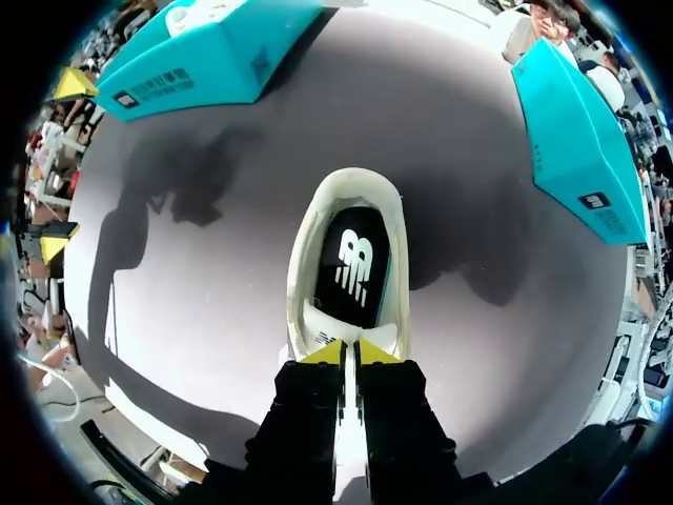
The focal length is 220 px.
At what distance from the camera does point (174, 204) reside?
0.686ft

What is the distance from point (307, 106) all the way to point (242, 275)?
0.211 metres

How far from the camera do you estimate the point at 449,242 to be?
0.227m

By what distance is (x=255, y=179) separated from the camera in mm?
216

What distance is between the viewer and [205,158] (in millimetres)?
212

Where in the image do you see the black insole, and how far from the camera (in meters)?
(353, 258), 0.178 meters

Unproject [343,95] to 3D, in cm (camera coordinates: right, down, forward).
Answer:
(-1.0, -20.5, 22.2)

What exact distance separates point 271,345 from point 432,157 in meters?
0.279

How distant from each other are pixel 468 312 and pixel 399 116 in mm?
250

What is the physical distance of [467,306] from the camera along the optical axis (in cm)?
22.7

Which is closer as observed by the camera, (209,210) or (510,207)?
(209,210)

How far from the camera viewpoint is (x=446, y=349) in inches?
8.87

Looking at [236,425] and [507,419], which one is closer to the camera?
[236,425]

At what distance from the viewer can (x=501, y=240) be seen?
23.1 centimetres

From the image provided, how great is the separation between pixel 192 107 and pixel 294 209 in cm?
25.4

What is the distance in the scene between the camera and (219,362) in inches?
8.29

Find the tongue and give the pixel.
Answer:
(325, 324)

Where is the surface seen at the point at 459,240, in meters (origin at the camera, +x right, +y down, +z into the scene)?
(0.121, -0.021, 0.228)
